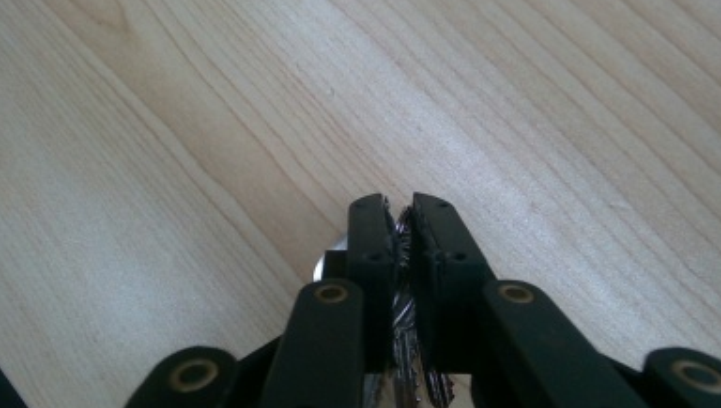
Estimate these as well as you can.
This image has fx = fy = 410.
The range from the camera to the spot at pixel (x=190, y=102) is 0.133 metres.
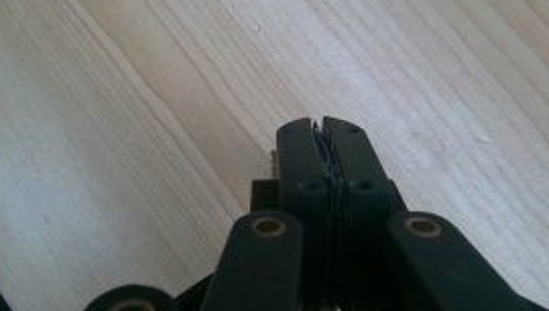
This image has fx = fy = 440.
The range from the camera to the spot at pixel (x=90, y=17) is 0.170 metres.
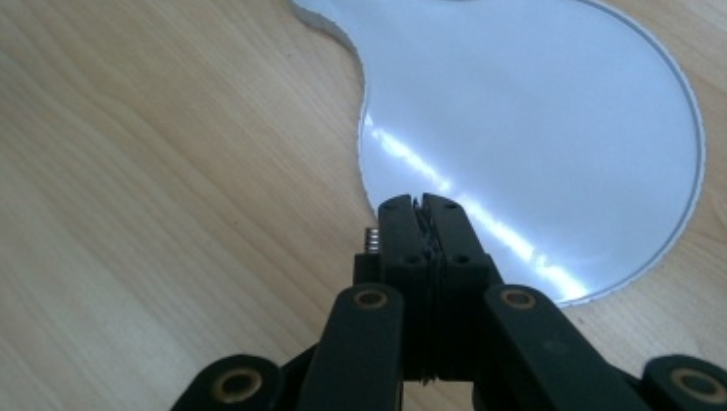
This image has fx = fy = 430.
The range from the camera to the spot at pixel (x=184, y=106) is 0.254 metres.
